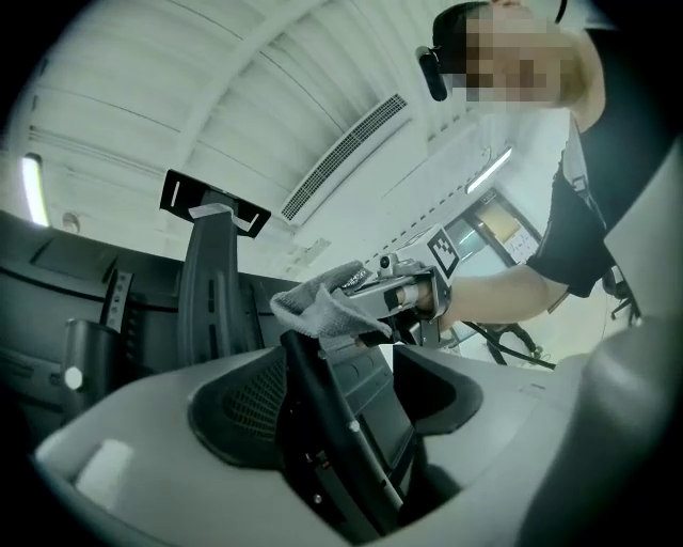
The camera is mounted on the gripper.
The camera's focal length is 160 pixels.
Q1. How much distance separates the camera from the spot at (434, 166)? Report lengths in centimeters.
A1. about 188.6 cm

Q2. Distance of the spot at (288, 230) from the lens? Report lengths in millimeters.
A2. about 1853 mm

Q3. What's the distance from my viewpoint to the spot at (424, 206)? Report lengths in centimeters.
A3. about 265.8 cm

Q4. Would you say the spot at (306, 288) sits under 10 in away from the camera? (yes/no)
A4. yes

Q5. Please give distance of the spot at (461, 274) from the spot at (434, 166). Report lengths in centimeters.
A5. about 218.3 cm

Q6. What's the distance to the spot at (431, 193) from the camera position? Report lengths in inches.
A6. about 95.0 in

